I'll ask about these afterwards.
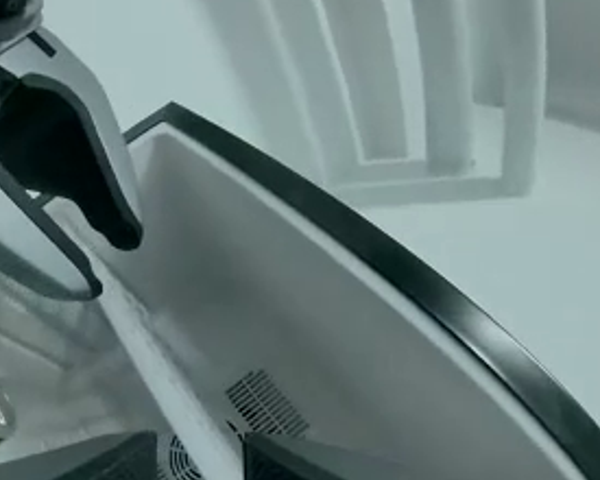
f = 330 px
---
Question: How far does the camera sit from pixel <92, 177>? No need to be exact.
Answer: 5 in.

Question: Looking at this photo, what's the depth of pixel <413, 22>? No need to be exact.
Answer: 33 in.

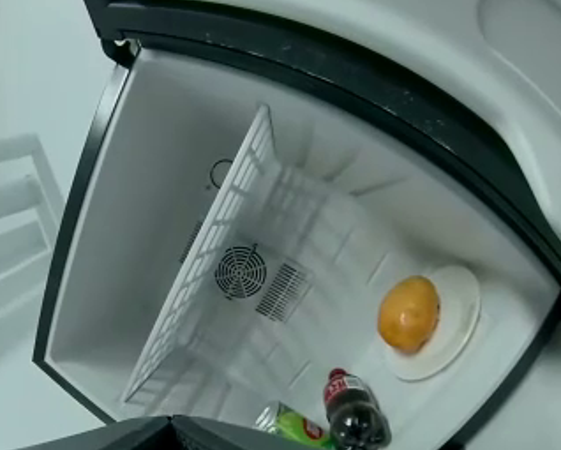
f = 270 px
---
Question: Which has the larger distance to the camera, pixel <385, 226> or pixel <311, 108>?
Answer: Pixel <385, 226>.

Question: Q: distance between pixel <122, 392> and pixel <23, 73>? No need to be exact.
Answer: 47 in.

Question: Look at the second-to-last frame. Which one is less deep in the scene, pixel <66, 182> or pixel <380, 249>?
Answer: Pixel <66, 182>.

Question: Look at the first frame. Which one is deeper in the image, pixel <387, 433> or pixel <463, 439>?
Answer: Pixel <387, 433>.

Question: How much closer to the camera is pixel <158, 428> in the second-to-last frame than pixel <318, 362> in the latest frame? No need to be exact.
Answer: 5 in.

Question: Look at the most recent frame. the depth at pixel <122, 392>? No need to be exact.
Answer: 10 in.

